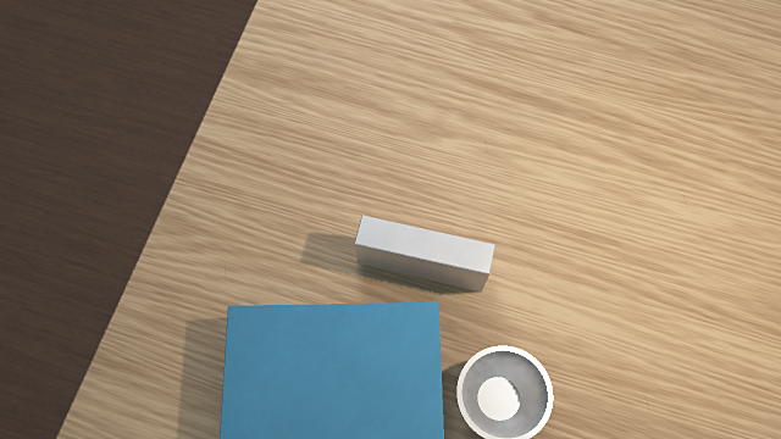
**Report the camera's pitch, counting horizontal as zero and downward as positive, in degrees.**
Approximately 70 deg

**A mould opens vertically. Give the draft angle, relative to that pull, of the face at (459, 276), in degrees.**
Approximately 0 deg

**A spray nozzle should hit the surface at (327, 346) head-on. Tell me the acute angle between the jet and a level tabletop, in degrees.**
Approximately 90 deg

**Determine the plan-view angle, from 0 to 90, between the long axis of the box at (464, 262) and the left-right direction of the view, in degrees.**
Approximately 13 deg

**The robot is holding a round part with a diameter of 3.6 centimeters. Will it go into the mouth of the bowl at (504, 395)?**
Yes

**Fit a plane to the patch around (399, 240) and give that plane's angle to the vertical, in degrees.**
Approximately 90 deg

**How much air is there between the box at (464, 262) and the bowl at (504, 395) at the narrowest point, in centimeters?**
Approximately 6.3 centimeters

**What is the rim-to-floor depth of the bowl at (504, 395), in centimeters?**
Approximately 4.0 centimeters

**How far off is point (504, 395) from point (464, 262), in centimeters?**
Approximately 13.6 centimeters

